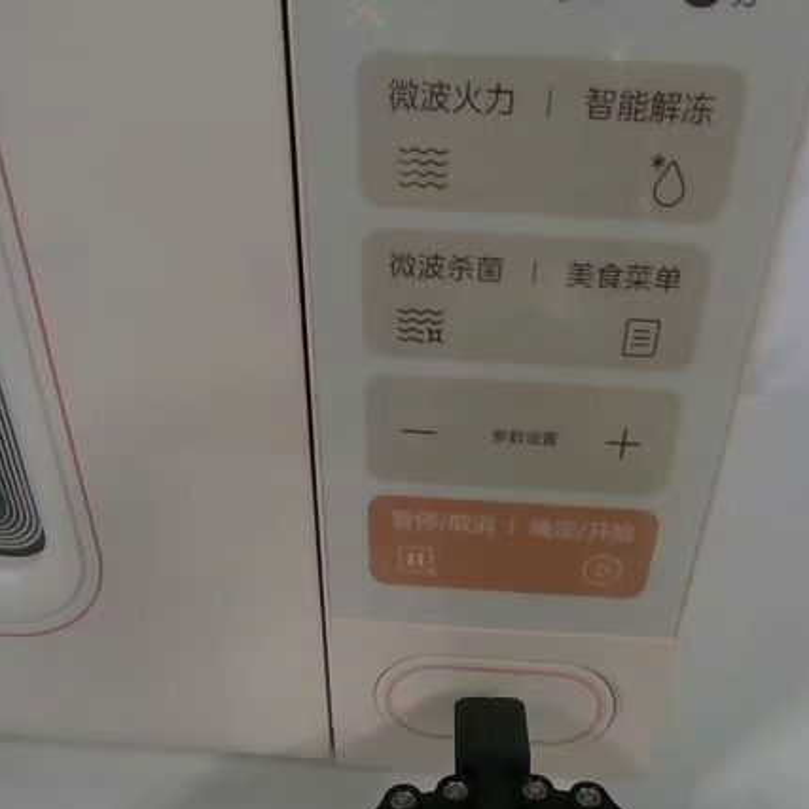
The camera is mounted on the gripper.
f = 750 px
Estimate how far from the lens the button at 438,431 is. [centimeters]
About 14.2 centimeters.
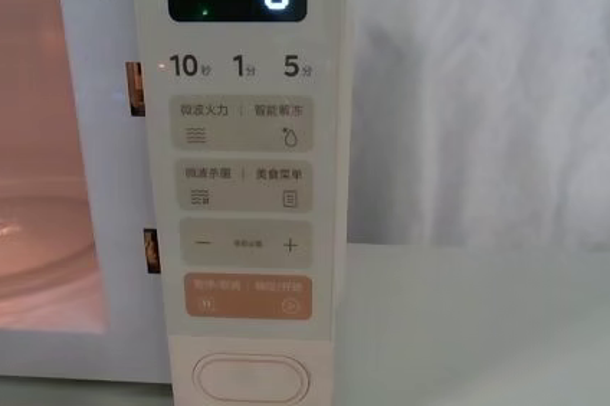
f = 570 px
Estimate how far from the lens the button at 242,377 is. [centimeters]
About 27.9 centimeters.
